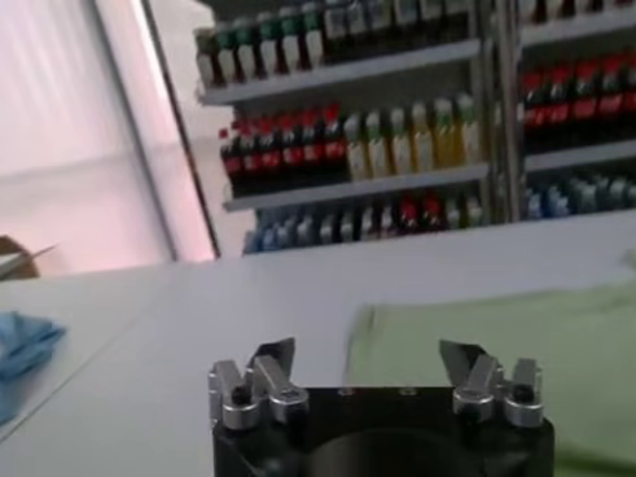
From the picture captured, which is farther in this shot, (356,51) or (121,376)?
(356,51)

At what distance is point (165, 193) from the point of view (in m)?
2.233

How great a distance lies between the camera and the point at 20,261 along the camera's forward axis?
114.3cm

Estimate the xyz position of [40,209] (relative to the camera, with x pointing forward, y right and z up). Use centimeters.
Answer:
(240.7, -151.0, 15.8)

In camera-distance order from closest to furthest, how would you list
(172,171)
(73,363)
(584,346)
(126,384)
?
(584,346)
(126,384)
(73,363)
(172,171)

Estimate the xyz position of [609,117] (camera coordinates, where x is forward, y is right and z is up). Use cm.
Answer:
(119.8, 85.2, 35.4)

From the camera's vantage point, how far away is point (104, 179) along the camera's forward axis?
7.423ft

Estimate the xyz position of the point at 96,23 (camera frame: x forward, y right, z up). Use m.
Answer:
(1.962, -0.985, 0.953)

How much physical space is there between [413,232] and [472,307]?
3.102ft

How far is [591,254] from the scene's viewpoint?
0.526 metres

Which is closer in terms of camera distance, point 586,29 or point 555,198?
point 586,29

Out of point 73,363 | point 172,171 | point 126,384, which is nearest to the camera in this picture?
point 126,384

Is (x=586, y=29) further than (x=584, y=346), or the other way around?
(x=586, y=29)

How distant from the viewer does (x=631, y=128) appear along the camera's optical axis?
1206 mm

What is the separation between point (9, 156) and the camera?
7.598ft

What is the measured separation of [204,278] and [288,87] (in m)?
0.839

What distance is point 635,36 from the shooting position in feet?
4.483

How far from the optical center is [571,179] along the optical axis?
4.536ft

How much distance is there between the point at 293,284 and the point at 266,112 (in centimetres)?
120.6

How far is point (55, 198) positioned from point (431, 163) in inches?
80.62

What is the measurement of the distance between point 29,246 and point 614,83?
9.451 ft

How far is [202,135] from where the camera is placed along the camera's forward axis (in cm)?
198.0

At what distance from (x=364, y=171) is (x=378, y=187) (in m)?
0.069
